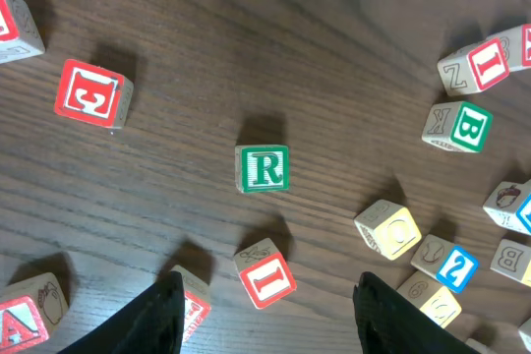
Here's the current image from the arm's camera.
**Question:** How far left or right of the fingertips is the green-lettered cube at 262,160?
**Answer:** left 0.003 m

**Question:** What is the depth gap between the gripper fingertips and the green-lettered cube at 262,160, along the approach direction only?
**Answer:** 0.109 m

